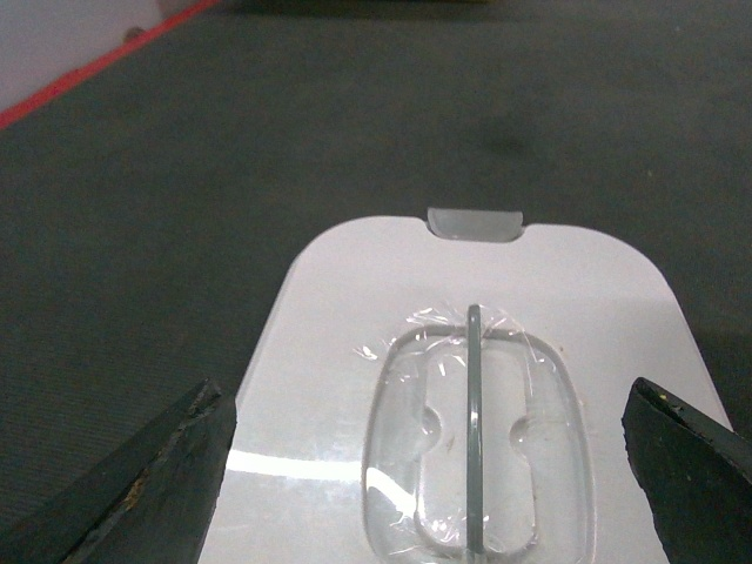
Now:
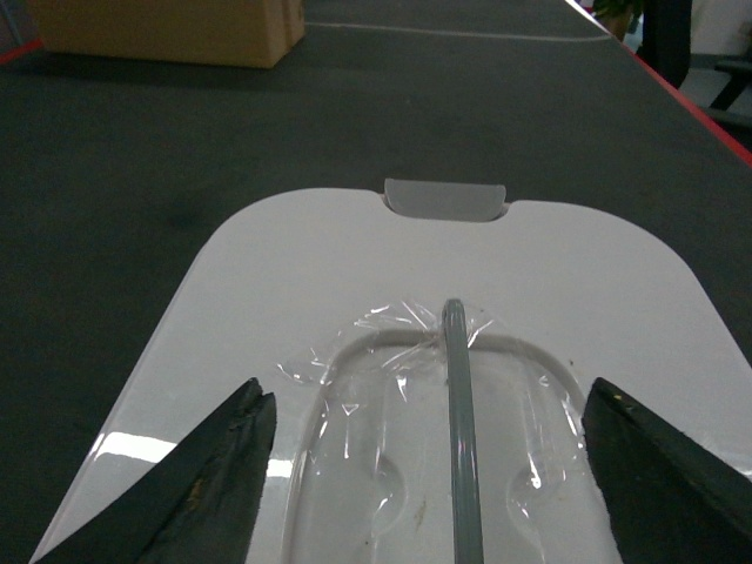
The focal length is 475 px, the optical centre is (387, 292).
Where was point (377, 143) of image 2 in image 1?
[675, 70]
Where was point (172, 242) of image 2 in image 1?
[507, 170]
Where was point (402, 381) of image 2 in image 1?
moved
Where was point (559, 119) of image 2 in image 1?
out of view
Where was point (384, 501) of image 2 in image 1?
moved
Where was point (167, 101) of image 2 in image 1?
[401, 34]
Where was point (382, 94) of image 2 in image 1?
[640, 22]
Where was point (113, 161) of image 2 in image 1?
[381, 89]
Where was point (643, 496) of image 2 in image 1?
on the gripper
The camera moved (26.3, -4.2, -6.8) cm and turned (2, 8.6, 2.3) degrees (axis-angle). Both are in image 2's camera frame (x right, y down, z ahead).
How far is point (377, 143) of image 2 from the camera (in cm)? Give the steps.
In image 1: (675, 70)
Lens distortion: small
Corrected for the turn = (675, 70) rotated by (-2, -8.6, -2.3) degrees = (574, 96)
Shift in x = 574 - 377 = 197 px
Pixels from centre = 574 - 387 = 187 px
Depth = (focal length * move right - pixels from centre * move ahead) / shift = (475 * 26.3 - 187 * (-6.8)) / 197 = (12492.5 - (-1271.6)) / 197 = 13764.1 / 197 = 69.9 cm
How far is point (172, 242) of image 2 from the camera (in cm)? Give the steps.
In image 1: (507, 170)
Lens distortion: small
Corrected for the turn = (507, 170) rotated by (-2, -8.6, -2.3) degrees = (428, 187)
Shift in x = 428 - 172 = 256 px
Pixels from centre = 428 - 387 = 41 px
Depth = (focal length * move right - pixels from centre * move ahead) / shift = (475 * 26.3 - 41 * (-6.8)) / 256 = (12492.5 - (-278.8)) / 256 = 12771.3 / 256 = 49.9 cm
